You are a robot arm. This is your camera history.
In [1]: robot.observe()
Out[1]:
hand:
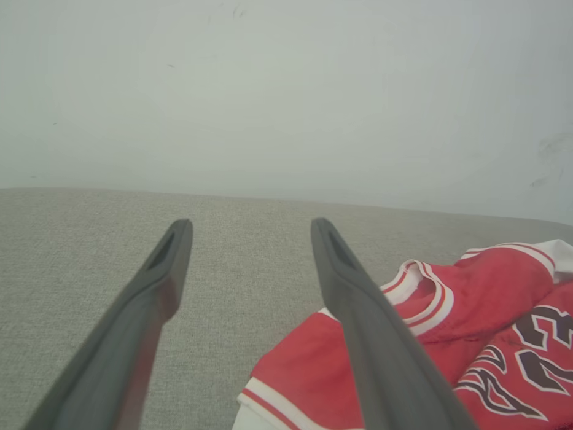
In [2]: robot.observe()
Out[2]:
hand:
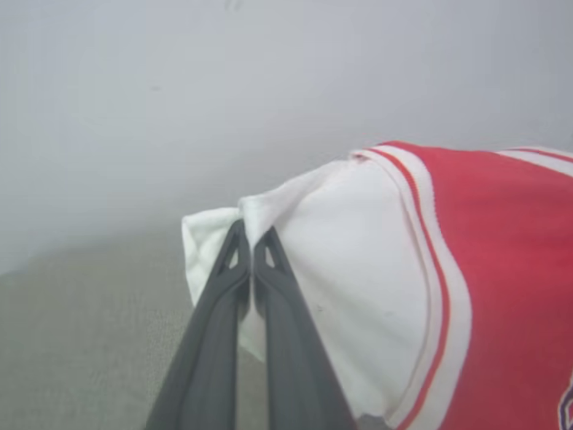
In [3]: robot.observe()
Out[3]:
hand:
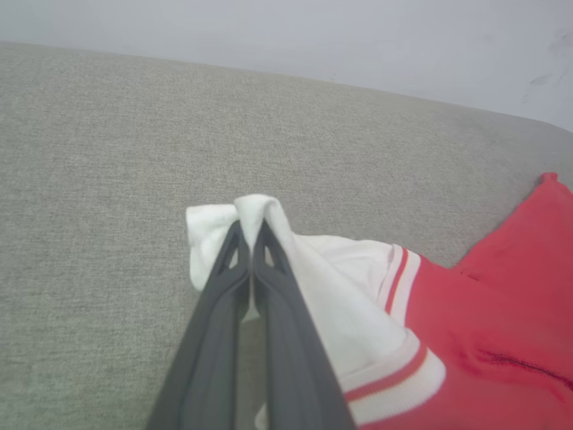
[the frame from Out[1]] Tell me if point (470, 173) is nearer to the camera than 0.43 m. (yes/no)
no
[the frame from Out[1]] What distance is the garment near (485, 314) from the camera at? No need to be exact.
Roughly 0.26 m.
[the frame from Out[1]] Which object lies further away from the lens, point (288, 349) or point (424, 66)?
Point (424, 66) is more distant.
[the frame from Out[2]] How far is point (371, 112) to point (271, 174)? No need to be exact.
Looks like 0.18 m.
